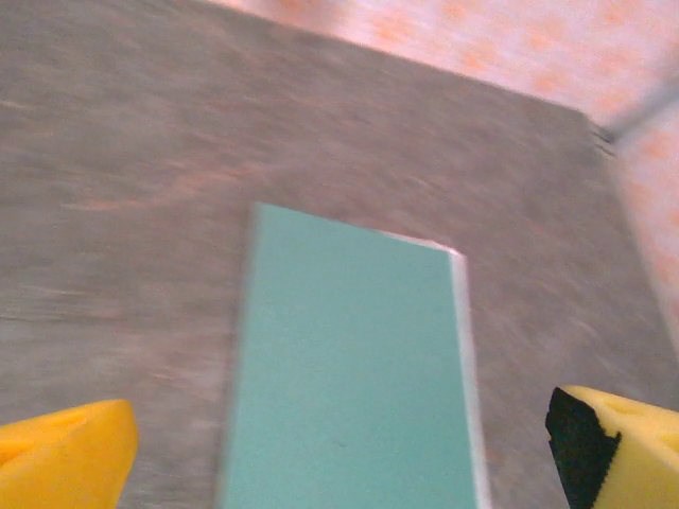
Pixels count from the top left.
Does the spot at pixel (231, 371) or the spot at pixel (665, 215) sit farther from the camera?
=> the spot at pixel (665, 215)
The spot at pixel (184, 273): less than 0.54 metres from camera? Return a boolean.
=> true
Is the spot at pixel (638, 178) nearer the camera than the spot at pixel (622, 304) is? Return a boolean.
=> false
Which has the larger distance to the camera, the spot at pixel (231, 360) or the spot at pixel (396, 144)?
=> the spot at pixel (396, 144)
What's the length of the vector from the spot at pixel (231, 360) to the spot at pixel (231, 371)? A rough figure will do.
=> approx. 0.01 metres
